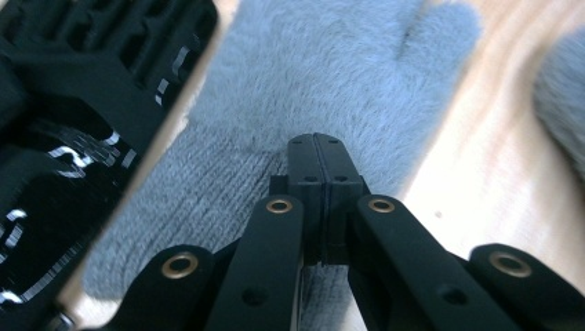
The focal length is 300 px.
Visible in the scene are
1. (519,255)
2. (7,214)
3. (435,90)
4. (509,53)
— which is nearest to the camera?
(519,255)

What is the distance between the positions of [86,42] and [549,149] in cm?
21.8

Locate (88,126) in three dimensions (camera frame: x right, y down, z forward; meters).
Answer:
(-0.083, -0.016, 0.120)

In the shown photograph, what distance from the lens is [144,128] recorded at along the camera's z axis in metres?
0.126

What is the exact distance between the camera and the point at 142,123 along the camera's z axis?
0.126 metres

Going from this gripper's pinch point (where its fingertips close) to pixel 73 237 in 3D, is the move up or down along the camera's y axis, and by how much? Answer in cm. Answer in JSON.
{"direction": "down", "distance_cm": 2.0}

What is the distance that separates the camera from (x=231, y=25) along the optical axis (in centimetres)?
15.1

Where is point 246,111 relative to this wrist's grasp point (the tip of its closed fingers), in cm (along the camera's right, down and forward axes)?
(-3.0, -3.1, 1.5)

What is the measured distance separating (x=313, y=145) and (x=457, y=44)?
0.095 meters

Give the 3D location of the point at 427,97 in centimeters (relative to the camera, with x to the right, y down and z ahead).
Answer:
(6.0, -3.1, 13.4)

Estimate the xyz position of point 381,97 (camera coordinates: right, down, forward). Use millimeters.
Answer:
(39, -30, 132)

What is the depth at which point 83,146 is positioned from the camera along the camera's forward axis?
0.388 feet

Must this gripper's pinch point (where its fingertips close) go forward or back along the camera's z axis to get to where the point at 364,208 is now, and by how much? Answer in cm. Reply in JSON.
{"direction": "back", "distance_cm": 3.8}

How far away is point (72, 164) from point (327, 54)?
0.383 ft

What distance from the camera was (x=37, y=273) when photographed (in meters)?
0.106

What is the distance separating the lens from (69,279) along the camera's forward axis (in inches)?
4.47

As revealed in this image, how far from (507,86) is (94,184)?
19.6 cm

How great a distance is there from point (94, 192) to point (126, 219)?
19mm

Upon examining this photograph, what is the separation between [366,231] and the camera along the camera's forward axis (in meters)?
0.069

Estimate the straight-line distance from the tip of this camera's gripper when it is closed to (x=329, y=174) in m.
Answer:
0.025

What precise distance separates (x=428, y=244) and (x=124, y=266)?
0.095m

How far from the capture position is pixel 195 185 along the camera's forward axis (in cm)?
11.3

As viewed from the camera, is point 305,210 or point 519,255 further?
point 305,210

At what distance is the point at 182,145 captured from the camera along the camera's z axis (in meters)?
0.126

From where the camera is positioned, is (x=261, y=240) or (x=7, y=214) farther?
(x=7, y=214)

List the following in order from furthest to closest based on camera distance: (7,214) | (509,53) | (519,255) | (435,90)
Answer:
(509,53) → (435,90) → (7,214) → (519,255)

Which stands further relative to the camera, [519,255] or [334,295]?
[334,295]
